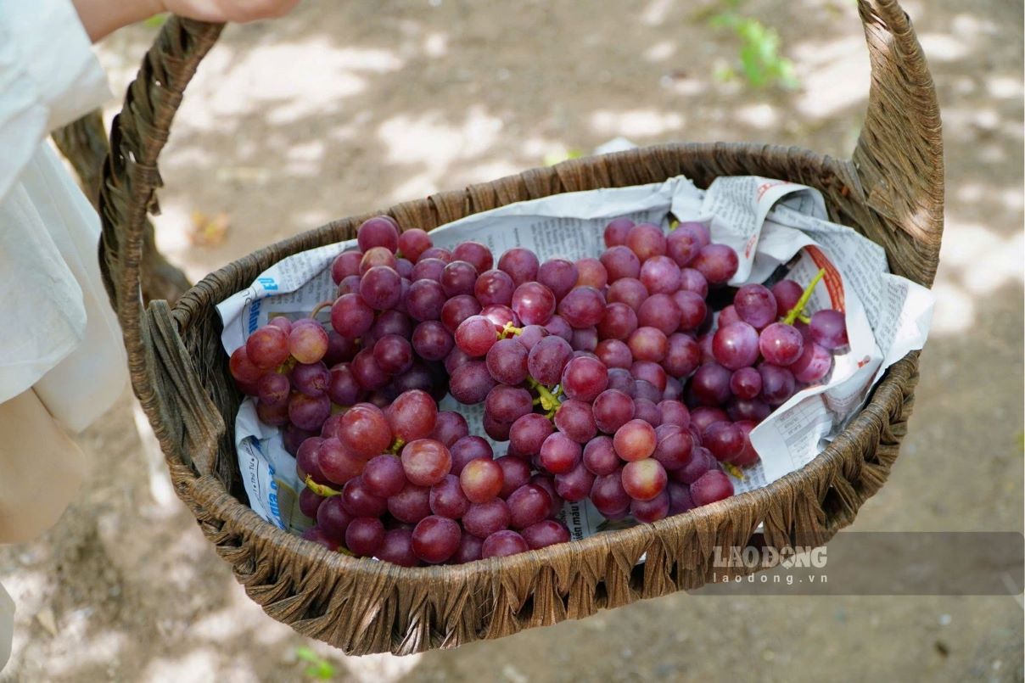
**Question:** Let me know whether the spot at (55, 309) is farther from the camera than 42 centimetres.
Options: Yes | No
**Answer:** Yes

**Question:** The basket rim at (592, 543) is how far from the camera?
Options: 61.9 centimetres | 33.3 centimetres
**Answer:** 61.9 centimetres

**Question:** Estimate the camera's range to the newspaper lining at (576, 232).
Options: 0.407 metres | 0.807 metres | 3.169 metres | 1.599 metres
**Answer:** 0.807 metres

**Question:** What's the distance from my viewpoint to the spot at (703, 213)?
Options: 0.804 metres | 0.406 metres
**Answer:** 0.804 metres

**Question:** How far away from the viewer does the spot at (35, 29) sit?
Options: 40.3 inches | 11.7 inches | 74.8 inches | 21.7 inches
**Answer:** 21.7 inches

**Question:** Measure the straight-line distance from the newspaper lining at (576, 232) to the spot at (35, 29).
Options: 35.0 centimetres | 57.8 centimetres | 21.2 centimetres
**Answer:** 35.0 centimetres

